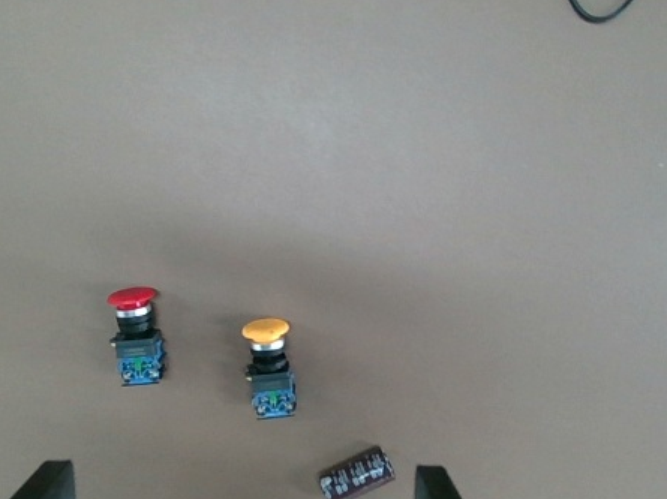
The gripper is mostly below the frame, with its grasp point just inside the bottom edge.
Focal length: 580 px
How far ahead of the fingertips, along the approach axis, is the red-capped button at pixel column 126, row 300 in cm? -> 30.9 centimeters
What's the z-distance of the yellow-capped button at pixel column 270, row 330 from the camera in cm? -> 47.4 centimeters
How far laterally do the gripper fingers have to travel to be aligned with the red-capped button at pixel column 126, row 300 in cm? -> left by 11.7 centimeters
